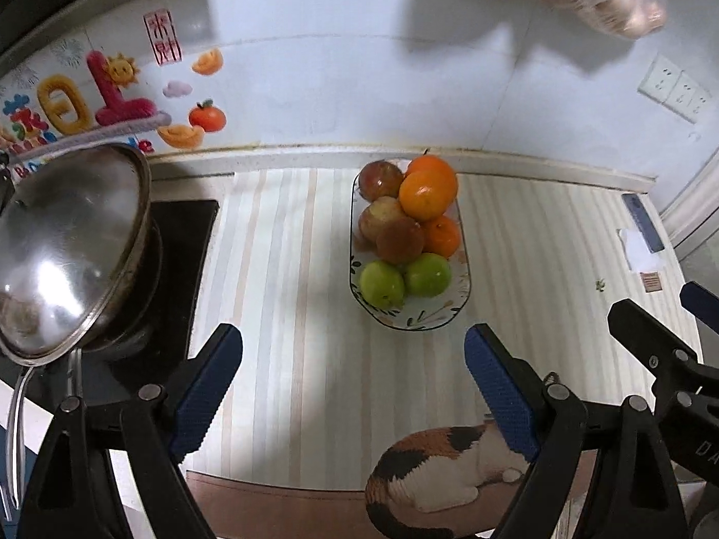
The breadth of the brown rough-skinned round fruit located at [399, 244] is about 2.2 in.
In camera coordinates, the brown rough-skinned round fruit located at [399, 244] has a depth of 13.7 in.
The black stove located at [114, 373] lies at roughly 12.6 in from the camera.
